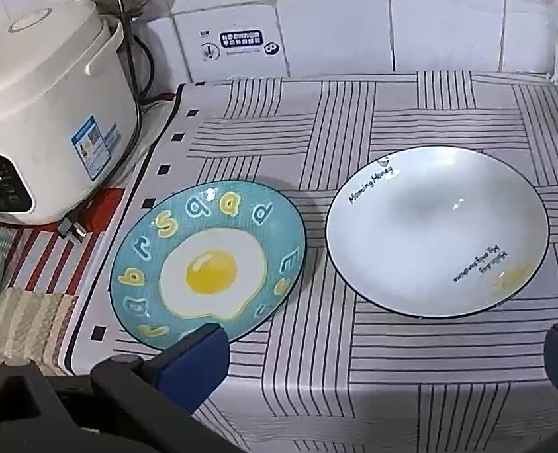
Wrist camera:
The z-distance from the camera to the point at x=468, y=94 is 58.3 centimeters.
In the depth comparison of the point at x=550, y=28 and the point at x=306, y=258, the closer one is the point at x=306, y=258.
The point at x=131, y=112 lies at a distance from the point at x=202, y=146 of about 12.1 centimeters.
The depth of the point at x=202, y=146 is 62.3 centimeters.
The point at x=541, y=207 appears at a camera distance of 39.8 centimeters.
